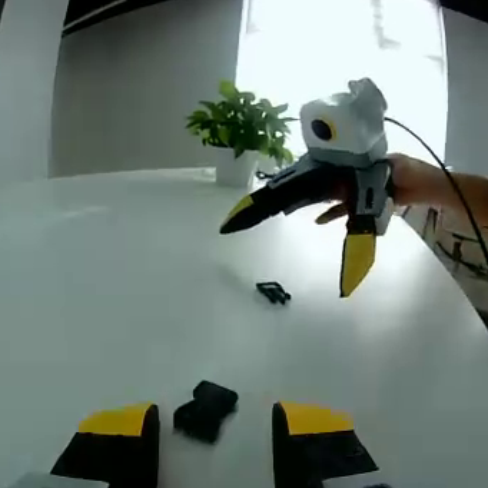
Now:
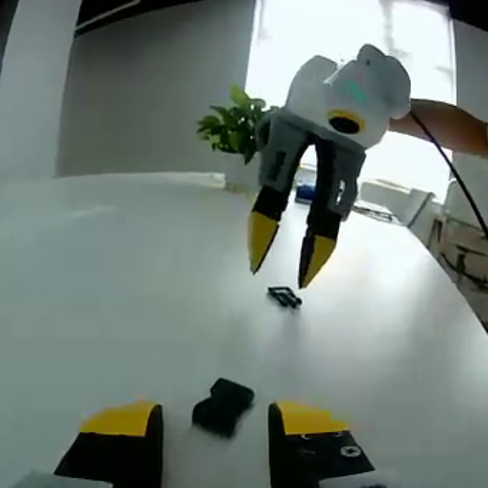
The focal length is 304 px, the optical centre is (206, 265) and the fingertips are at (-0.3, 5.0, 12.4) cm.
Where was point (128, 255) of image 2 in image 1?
[115, 255]
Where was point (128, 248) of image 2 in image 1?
[115, 247]
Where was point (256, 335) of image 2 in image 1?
[246, 333]
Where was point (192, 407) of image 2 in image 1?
[173, 411]
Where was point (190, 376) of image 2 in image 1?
[180, 377]
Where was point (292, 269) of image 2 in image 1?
[281, 264]
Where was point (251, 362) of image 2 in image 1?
[240, 361]
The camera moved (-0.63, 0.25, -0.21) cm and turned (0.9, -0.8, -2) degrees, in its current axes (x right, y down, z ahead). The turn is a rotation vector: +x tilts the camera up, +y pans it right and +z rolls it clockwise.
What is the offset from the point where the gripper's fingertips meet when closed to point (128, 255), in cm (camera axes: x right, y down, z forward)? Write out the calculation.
Same point in image 1: (115, 255)
Lens distortion: small
Corrected for the turn = (115, 255) rotated by (-0.9, 0.8, 2) degrees = (120, 257)
Disparity in x = 120 - 128 = -8 px, too small to triangulate
Depth ~ 30.4 cm
Right of the camera ~ -8.1 cm
Down from the camera ~ -1.0 cm
From the fingertips = (right, down, depth) - fingertips = (-8.1, -1.0, 30.4) - (-0.3, 5.0, 12.4) = (-7.8, -6.0, 18.0) cm
Between the fingers? no
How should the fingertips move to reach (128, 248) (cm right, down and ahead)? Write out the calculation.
Same point in image 1: (115, 247)
Lens distortion: small
Corrected for the turn = (115, 247) rotated by (-0.9, 0.8, 2) degrees = (120, 249)
Disparity in x = 120 - 128 = -8 px, too small to triangulate
Depth ~ 32.6 cm
Right of the camera ~ -8.6 cm
Down from the camera ~ -1.9 cm
From the fingertips = (right, down, depth) - fingertips = (-8.6, -1.9, 32.6) - (-0.3, 5.0, 12.4) = (-8.3, -6.9, 20.2) cm
Between the fingers? no
